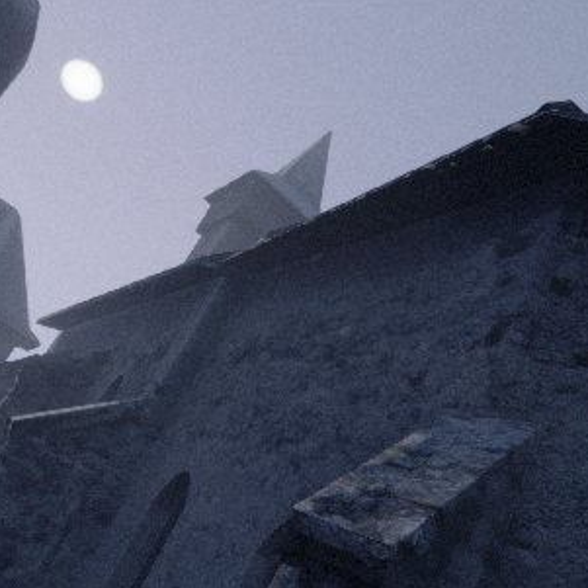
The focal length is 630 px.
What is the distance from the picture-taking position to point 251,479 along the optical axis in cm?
606

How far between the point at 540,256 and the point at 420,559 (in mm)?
2638

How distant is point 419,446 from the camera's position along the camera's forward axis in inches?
145

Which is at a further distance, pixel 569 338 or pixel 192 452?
pixel 192 452

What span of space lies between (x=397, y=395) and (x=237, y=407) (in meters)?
2.93

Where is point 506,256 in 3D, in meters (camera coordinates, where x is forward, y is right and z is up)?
(4.89, 1.70, 0.29)

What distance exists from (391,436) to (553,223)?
6.70 feet

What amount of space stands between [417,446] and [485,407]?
672 millimetres

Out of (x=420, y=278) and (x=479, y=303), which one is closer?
(x=479, y=303)

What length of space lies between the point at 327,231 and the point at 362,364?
2204 millimetres

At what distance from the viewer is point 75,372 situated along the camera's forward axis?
12.8 meters

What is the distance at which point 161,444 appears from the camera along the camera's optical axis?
874 centimetres

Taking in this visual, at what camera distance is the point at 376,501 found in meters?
3.08

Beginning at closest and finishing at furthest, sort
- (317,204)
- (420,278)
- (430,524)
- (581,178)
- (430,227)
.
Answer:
(430,524), (581,178), (420,278), (430,227), (317,204)

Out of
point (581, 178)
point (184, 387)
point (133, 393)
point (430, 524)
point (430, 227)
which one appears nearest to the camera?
point (430, 524)

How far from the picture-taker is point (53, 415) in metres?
8.47

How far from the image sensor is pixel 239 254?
9.17 m

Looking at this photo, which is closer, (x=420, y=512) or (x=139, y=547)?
(x=420, y=512)

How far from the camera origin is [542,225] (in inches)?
188

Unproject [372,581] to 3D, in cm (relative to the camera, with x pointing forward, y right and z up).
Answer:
(263, 34, -129)

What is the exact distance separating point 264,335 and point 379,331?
2.57 m

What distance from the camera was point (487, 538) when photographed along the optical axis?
3320 mm

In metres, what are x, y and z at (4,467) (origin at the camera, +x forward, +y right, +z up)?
(8.14, -3.50, -2.20)
